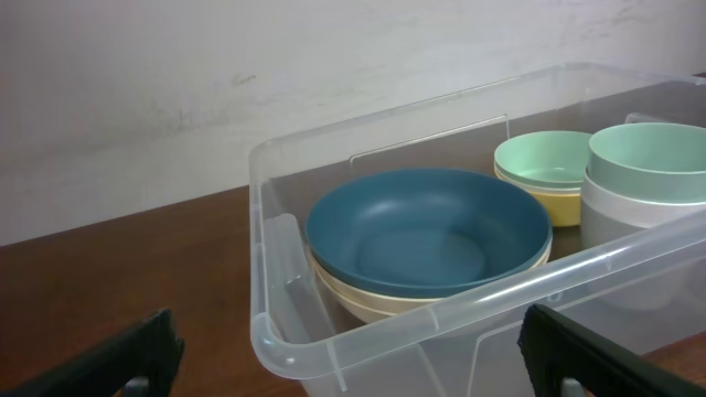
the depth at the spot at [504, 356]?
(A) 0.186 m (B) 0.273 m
A
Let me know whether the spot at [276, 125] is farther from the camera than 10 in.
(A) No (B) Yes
B
